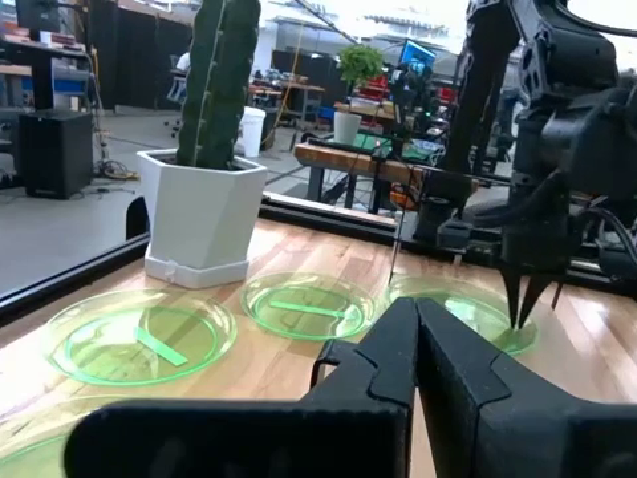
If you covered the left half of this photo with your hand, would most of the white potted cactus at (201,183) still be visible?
no
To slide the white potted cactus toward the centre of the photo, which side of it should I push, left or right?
left
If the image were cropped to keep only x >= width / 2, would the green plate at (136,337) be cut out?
yes
